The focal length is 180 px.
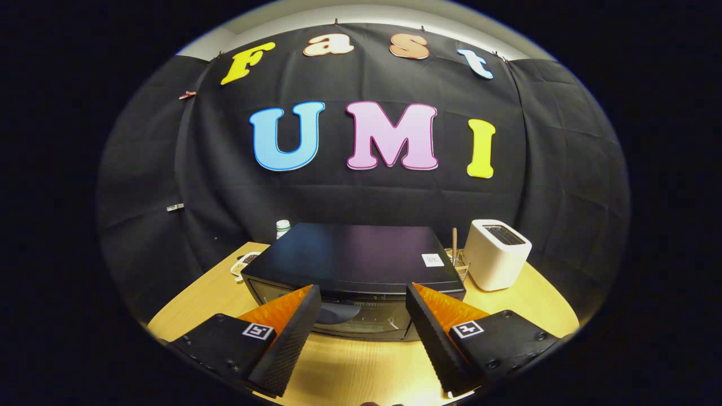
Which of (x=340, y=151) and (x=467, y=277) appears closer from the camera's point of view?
(x=467, y=277)

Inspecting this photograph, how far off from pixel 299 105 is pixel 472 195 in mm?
859

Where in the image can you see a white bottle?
[282,228]

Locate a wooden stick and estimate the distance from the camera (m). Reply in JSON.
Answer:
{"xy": [454, 238], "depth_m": 0.486}

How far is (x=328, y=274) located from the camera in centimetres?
22.7

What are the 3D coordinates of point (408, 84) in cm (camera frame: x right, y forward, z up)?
(17.6, 58.1, 60.3)

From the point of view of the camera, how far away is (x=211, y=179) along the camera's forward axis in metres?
0.620

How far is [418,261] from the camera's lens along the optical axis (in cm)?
25.3

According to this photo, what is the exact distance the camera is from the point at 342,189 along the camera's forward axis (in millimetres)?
708

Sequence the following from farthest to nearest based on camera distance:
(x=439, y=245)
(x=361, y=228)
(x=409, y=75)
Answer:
(x=409, y=75) > (x=361, y=228) > (x=439, y=245)

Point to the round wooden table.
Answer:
(344, 366)

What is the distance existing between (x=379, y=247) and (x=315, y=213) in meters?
0.496

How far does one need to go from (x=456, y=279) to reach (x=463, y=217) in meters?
0.650

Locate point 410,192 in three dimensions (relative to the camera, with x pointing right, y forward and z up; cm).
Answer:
(17.7, 71.8, 8.2)

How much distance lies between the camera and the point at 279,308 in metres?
0.096

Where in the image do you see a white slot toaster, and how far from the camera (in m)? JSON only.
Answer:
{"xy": [497, 254], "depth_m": 0.342}

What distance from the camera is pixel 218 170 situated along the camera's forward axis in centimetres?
62.1

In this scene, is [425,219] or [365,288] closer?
[365,288]

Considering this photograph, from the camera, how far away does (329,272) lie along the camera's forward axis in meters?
0.231

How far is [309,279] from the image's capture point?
21.4 centimetres

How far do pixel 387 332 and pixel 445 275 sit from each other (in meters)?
0.147

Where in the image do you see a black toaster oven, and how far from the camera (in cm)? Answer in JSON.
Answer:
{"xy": [352, 259], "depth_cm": 26.3}
